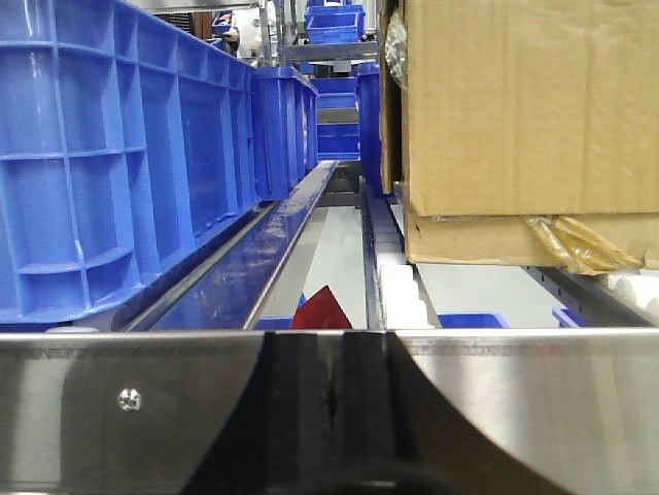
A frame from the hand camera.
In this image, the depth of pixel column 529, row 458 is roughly 187 millimeters.
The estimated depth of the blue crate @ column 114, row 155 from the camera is 284 millimeters.
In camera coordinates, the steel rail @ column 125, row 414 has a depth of 190 millimeters.
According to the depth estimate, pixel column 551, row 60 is 317 millimeters from the camera.
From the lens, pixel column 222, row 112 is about 501 millimeters away.
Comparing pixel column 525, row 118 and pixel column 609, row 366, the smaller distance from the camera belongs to pixel column 609, row 366.
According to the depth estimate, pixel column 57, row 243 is 255 millimeters from the camera.
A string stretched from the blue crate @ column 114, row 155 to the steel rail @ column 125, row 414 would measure 150 millimeters.
